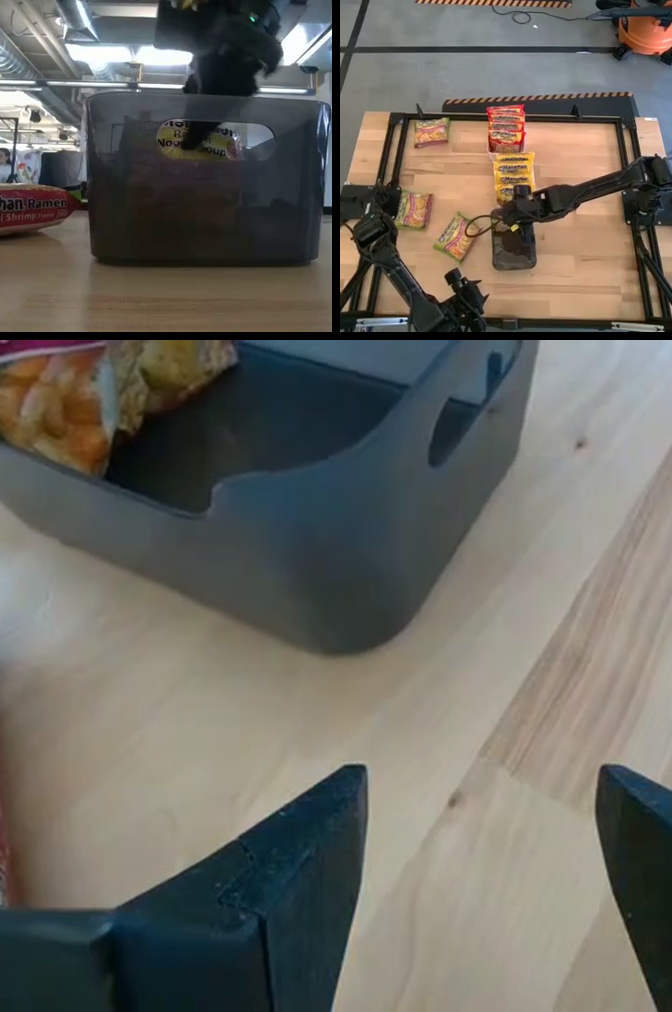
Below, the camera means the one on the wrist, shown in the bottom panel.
right of the claw: the packet at 64,385? Return a boolean. -> False
how far forward must the claw go to be level with the packet at 64,385
Measure in inches. -> 5.2
Does the hand have to go higher or lower in its camera image to point at the packet at 64,385? -> up
